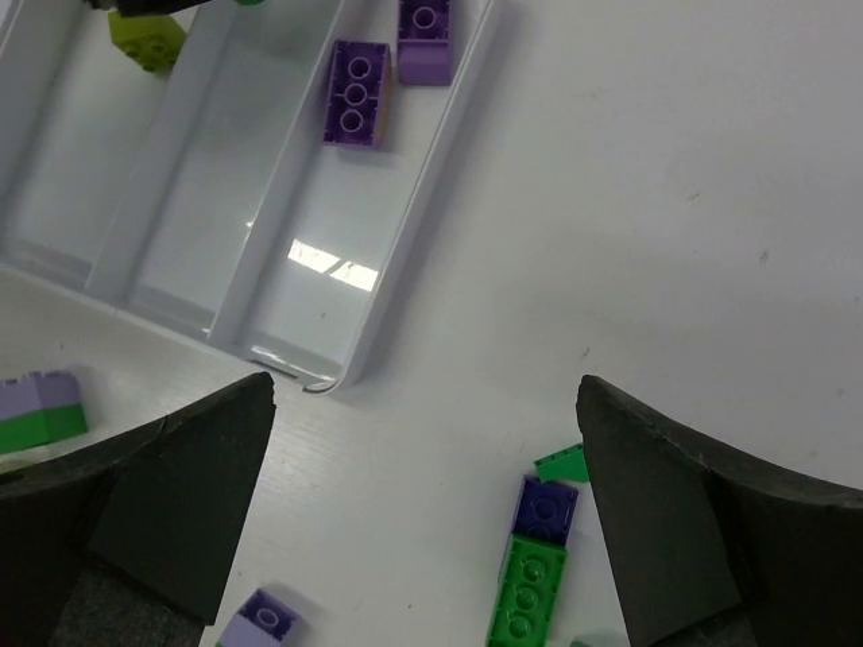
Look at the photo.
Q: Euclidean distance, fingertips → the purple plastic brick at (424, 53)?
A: 237 mm
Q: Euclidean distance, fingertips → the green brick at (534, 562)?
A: 190 mm
